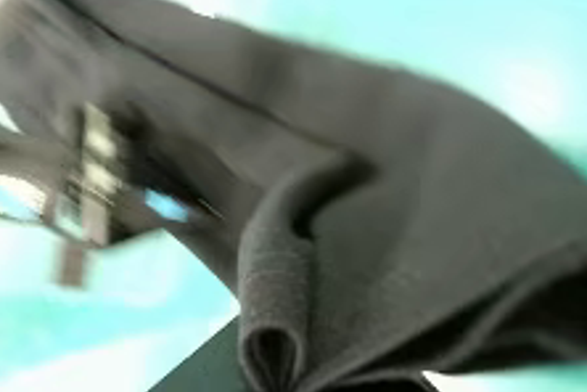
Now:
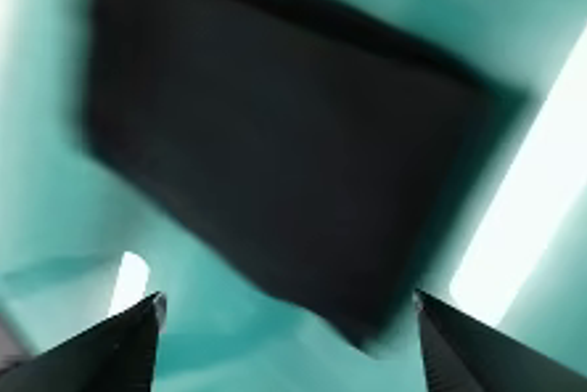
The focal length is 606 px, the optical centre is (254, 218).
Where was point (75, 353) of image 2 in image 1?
on the gripper
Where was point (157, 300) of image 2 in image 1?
on the gripper
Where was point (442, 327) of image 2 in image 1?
on the gripper
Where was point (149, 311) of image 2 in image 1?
on the gripper
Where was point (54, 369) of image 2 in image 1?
on the gripper
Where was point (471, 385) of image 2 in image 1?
on the gripper
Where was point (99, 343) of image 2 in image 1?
on the gripper
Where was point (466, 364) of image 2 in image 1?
on the gripper
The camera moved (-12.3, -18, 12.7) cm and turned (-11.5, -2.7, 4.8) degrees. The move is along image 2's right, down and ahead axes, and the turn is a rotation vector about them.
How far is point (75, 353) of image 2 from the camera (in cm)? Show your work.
In image 1: it moves with the camera, so can't triangulate
Depth ≈ 12.2 cm
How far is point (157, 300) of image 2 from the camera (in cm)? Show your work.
In image 1: it moves with the camera, so can't triangulate
Depth ≈ 15.8 cm
